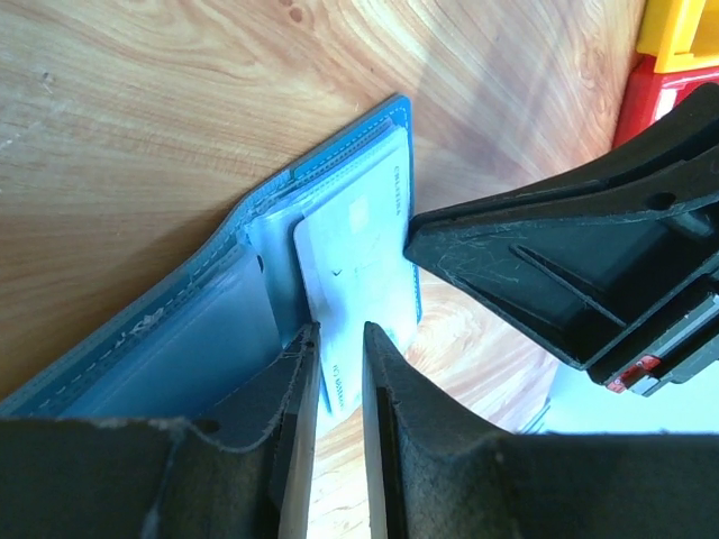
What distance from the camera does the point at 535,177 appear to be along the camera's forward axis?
32.2 cm

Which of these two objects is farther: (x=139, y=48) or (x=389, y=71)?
(x=389, y=71)

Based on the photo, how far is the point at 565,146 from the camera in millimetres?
360

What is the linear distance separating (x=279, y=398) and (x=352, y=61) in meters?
0.096

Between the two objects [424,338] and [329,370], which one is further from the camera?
[424,338]

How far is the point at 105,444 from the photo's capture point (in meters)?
0.031

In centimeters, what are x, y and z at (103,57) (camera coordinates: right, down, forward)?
(-4.4, -3.6, 8.2)

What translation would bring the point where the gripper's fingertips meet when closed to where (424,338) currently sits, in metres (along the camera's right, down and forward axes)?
(0.038, 0.016, 0.097)

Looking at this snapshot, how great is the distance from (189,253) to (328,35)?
6.6cm

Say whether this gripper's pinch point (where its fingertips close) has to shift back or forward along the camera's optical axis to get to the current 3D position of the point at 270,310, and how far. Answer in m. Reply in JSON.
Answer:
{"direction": "back", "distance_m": 0.026}

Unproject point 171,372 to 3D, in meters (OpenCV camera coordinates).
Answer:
(-0.039, 0.022, 0.100)

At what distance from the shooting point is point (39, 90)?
75 millimetres

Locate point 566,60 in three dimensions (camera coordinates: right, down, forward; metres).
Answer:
(0.126, -0.127, 0.298)

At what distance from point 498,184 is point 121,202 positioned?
0.214 m

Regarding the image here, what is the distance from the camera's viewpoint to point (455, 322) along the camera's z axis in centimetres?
27.9

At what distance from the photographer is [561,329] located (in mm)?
185

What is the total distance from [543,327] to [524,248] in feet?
0.116

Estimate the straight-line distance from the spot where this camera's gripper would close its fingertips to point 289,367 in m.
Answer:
0.047

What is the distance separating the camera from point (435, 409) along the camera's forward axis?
0.272 ft

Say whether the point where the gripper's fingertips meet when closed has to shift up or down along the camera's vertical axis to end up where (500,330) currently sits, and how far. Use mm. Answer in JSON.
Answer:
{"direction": "down", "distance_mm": 27}

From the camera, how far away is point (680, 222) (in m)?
0.154

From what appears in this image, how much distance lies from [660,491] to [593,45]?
1.243 ft

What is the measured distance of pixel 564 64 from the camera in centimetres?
29.8

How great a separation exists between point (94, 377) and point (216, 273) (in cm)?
3.2

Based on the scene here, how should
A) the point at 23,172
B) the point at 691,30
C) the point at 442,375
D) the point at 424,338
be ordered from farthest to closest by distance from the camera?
the point at 691,30, the point at 442,375, the point at 424,338, the point at 23,172

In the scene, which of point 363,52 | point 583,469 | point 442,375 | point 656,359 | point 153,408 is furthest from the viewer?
point 442,375

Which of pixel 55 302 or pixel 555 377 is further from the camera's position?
pixel 555 377
